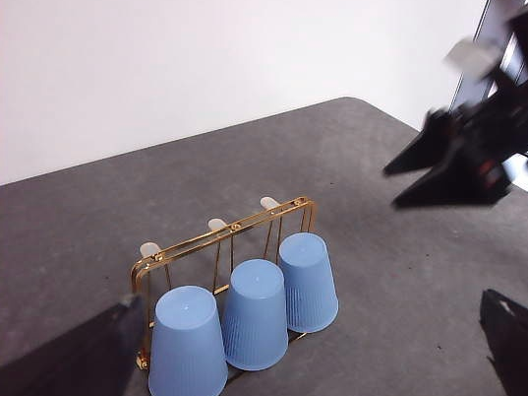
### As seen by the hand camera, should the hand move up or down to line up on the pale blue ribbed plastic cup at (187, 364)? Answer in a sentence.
Pointing the TCP at the pale blue ribbed plastic cup at (187, 364) means moving it in the image down.

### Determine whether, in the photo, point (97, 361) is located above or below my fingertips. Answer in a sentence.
Point (97, 361) appears below the fingertips in the photo.

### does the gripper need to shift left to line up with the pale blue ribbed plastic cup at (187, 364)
yes

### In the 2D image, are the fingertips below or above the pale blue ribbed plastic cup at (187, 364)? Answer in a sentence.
The fingertips appear above the pale blue ribbed plastic cup at (187, 364) in the 2D image.

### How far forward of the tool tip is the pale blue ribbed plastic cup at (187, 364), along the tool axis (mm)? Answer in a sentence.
Only counting the approach direction, the pale blue ribbed plastic cup at (187, 364) is forward of the fingertip plane by 245 mm.

